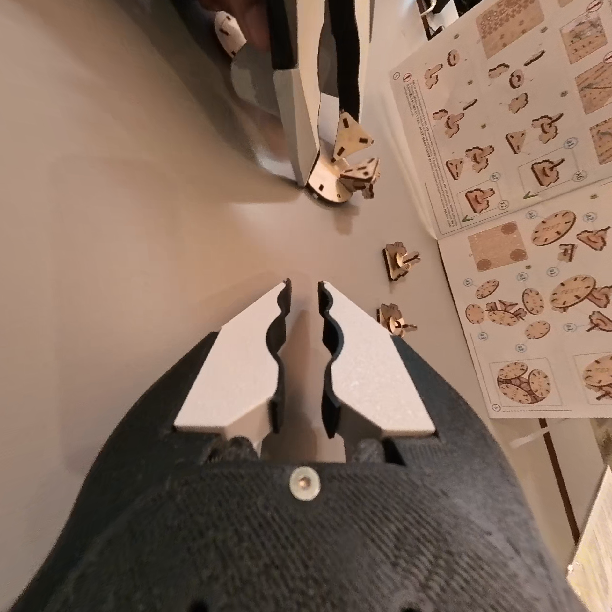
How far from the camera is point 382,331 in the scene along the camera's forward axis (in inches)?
3.78

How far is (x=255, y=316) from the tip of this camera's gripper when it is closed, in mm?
57

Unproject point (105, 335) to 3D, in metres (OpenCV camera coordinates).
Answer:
(-0.083, 0.012, 0.106)

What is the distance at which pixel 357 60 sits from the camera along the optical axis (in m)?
0.165

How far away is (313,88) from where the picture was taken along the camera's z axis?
0.459 ft

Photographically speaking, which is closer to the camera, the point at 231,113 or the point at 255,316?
the point at 255,316

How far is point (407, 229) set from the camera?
24.4 centimetres

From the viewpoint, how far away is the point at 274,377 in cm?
7.7

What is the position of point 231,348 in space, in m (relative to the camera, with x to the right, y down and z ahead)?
(-0.025, 0.014, 0.087)

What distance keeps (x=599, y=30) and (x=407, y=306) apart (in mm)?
235

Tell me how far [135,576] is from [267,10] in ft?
0.624

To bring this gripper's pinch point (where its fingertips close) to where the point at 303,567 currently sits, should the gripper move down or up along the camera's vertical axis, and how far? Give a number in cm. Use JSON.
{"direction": "down", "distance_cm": 5.5}

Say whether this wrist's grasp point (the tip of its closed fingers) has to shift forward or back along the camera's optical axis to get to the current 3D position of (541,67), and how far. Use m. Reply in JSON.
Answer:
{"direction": "forward", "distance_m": 0.050}

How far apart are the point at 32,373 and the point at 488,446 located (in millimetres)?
145

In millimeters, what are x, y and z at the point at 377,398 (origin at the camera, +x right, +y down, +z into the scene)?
(20, 26, 71)

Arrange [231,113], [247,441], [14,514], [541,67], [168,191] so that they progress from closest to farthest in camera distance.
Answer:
[247,441], [14,514], [168,191], [231,113], [541,67]

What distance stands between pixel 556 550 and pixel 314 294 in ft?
1.149

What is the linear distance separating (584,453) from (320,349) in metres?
0.437

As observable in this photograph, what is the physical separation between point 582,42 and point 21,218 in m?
0.363

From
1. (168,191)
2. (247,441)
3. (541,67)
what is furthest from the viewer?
(541,67)

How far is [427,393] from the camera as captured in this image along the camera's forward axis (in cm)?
7.2

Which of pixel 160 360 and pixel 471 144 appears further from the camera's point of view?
pixel 471 144

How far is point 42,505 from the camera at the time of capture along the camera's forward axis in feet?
0.284

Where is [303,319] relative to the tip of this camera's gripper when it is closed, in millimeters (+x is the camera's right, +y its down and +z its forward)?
(-2, 23, 7)

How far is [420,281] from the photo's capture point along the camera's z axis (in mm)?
236

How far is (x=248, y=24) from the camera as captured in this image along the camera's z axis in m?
0.129

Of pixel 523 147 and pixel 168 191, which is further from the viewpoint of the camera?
pixel 523 147
